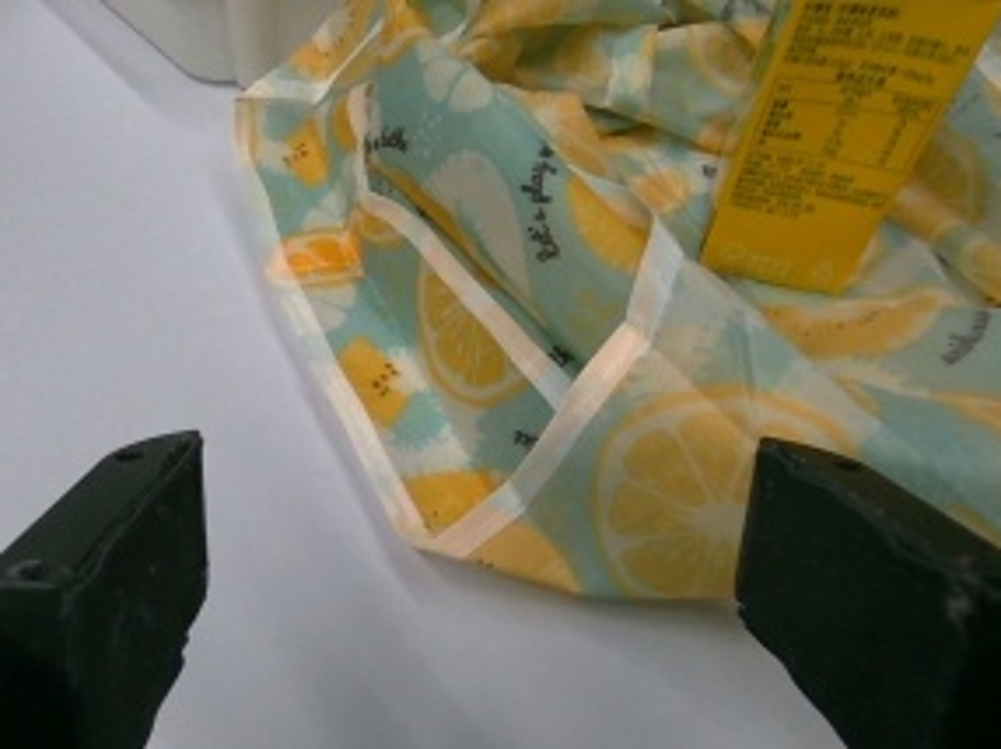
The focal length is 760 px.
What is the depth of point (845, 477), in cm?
8.5
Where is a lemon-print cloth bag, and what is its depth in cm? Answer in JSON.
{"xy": [561, 376], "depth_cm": 16.5}
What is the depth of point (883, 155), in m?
0.188
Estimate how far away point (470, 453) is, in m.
0.183
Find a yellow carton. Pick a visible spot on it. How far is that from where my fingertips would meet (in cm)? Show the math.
Where the fingertips would meet: pixel (458, 464), depth ≈ 11.2 cm
Yellow carton: pixel (866, 61), depth ≈ 17.5 cm
Ahead = object depth - fingertip depth = 17.5 - 11.2 = 6.3 cm
Right of the fingertips ≈ 10.0 cm
Down from the fingertips ≈ -9.0 cm
Distance = √(ahead² + right² + down²) = √(6.3² + 10.0² + (-9.0)²) = 14.9 cm
